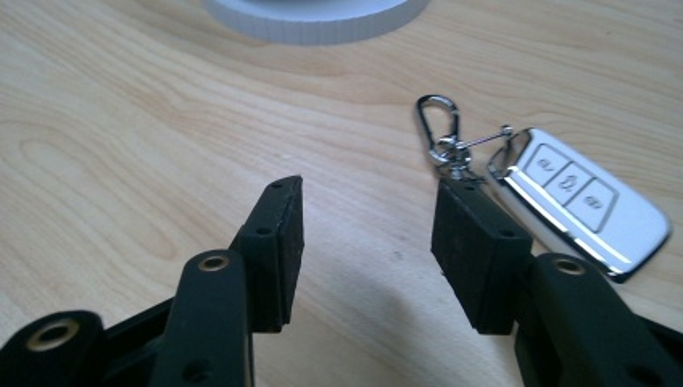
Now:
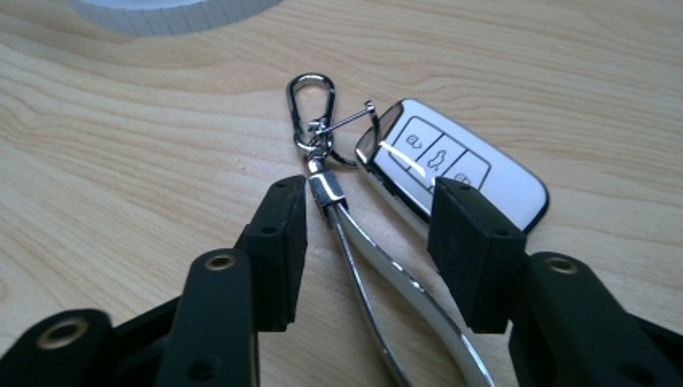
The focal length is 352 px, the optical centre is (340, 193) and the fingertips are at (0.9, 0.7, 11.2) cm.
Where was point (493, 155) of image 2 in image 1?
[618, 186]
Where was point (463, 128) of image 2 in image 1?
[587, 159]
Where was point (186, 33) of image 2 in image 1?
[313, 45]
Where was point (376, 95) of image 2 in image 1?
[492, 122]
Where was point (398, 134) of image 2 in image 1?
[530, 157]
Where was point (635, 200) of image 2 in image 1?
out of view
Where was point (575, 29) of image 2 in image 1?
[666, 85]
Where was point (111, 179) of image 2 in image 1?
[259, 165]
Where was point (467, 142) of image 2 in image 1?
[595, 172]
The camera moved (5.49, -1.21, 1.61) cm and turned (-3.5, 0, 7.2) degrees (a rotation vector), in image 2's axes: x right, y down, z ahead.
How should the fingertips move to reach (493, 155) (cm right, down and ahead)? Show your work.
In image 1: (618, 186)
Lens distortion: small
Without the rotation = (618, 186) rotated by (3.5, 0, -7.2) degrees = (615, 129)
Disparity in x = 615 − 493 = 122 px
Pixels from centre = 615 − 340 = 275 px
Depth = (focal length × move right − pixels from centre × move ahead) ÷ disparity = (352 × 5.49 − 275 × 1.61) ÷ 122 = (1932.48 − 442.75) ÷ 122 = 1489.73 ÷ 122 = 12.2 cm
Right of the camera = (x − centre x) × depth ÷ focal length = (493 − 340) × 12.2 ÷ 352 = 5.3 cm
Down from the camera = (y − centre y) × depth ÷ focal length = (155 − 193) × 12.2 ÷ 352 = -1.3 cm
From the fingertips = (right, down, depth) − fingertips = (5.3, -1.3, 12.2) − (0.9, 0.7, 11.2) = (4.4, -2.0, 1.0) cm
Between the fingers? no
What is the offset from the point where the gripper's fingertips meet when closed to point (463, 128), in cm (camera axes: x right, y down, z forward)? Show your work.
In image 1: (587, 159)
Lens distortion: small
Without the rotation = (587, 159) rotated by (3.5, 0, -7.2) degrees = (582, 106)
Disparity in x = 582 − 463 = 119 px
Pixels from centre = 582 − 340 = 242 px
Depth = (focal length × move right − pixels from centre × move ahead) ÷ disparity = (352 × 5.49 − 242 × 1.61) ÷ 119 = (1932.48 − 389.62) ÷ 119 = 1542.86 ÷ 119 = 13.0 cm
Right of the camera = (x − centre x) × depth ÷ focal length = (463 − 340) × 13.0 ÷ 352 = 4.5 cm
Down from the camera = (y − centre y) × depth ÷ focal length = (128 − 193) × 13.0 ÷ 352 = -2.4 cm
From the fingertips = (right, down, depth) − fingertips = (4.5, -2.4, 13.0) − (0.9, 0.7, 11.2) = (3.6, -3.1, 1.8) cm
Between the fingers? no
